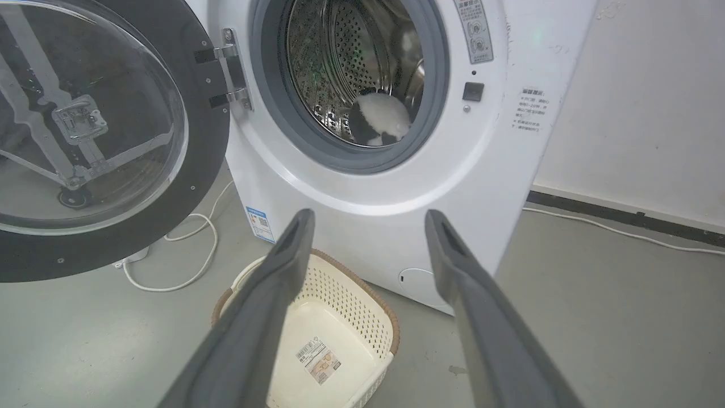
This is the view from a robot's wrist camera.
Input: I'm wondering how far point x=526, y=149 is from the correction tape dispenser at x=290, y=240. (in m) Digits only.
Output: Can't see any correction tape dispenser
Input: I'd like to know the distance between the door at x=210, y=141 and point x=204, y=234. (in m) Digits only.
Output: 0.479
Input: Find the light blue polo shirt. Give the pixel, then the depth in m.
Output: Light blue polo shirt not found
